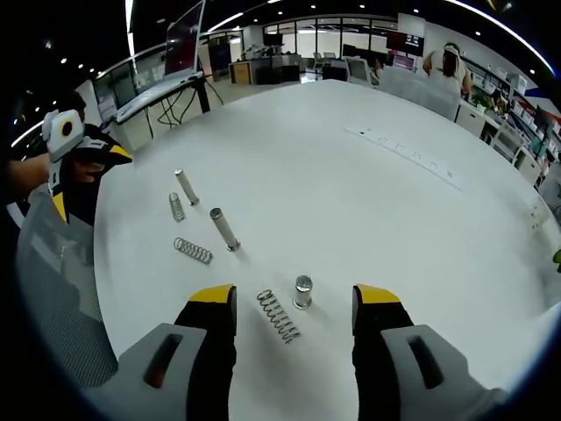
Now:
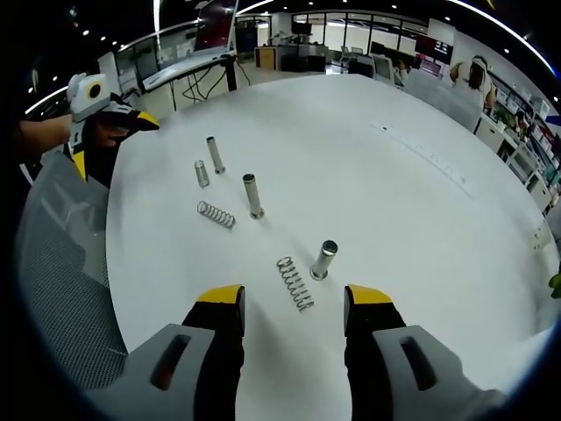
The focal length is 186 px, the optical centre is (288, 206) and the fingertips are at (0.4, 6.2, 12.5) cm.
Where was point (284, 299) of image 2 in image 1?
[269, 332]
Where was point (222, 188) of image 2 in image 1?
[197, 221]
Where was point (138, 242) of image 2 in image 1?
[125, 281]
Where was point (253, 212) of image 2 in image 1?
[229, 245]
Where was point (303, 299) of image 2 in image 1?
[288, 331]
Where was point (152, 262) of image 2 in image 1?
[140, 302]
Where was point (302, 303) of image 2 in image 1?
[288, 336]
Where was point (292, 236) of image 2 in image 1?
[270, 266]
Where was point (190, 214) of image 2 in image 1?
[169, 250]
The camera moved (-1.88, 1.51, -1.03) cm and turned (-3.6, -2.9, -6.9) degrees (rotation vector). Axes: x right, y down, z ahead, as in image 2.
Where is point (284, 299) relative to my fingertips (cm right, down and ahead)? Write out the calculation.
Same point in image 1: (269, 332)
Lens distortion: too large to triangulate
Estimated depth ≈ 15.3 cm
Right of the camera ≈ -0.4 cm
Down from the camera ≈ 8.3 cm
From the fingertips = (right, down, depth) - fingertips = (-0.4, 8.3, 15.3) - (0.4, 6.2, 12.5) = (-0.8, 2.1, 2.8) cm
Is that point where the fingertips would close? no
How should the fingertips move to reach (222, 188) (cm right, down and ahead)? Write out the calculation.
Same point in image 1: (197, 221)
Lens distortion: too large to triangulate
Estimated depth ≈ 24.0 cm
Right of the camera ≈ -8.9 cm
Down from the camera ≈ -2.5 cm
From the fingertips = (right, down, depth) - fingertips = (-8.9, -2.5, 24.0) - (0.4, 6.2, 12.5) = (-9.3, -8.7, 11.5) cm
Is that point where the fingertips would close? no
